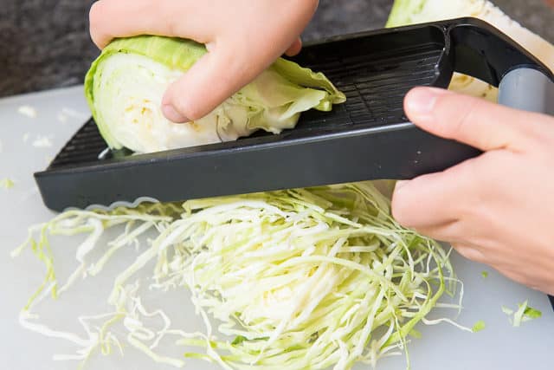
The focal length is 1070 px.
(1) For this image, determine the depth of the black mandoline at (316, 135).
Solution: 20.7 inches
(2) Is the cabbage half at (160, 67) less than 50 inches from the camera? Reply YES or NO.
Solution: YES
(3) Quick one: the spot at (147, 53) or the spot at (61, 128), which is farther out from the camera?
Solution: The spot at (61, 128)
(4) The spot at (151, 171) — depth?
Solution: 22.5 inches
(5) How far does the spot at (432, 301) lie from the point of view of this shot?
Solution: 21.2 inches
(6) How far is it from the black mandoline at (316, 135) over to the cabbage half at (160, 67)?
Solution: 3.8 inches
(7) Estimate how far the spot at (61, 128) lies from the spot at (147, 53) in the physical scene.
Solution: 7.2 inches
